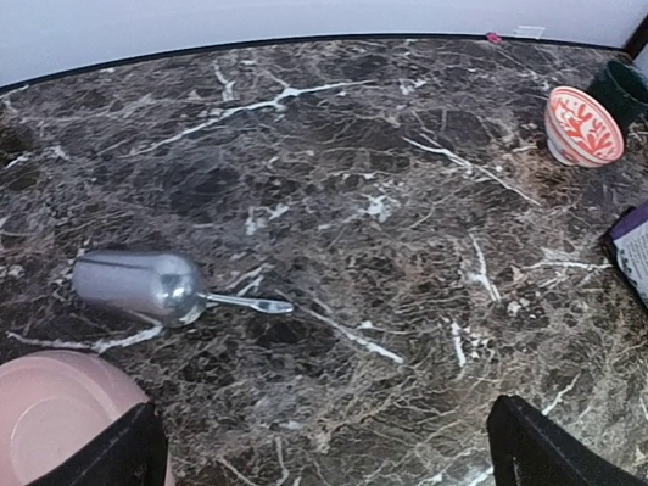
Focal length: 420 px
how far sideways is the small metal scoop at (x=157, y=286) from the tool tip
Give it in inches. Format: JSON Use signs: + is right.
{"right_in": -4.7}
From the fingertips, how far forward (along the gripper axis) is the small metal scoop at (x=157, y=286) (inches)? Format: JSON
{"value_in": 6.7}
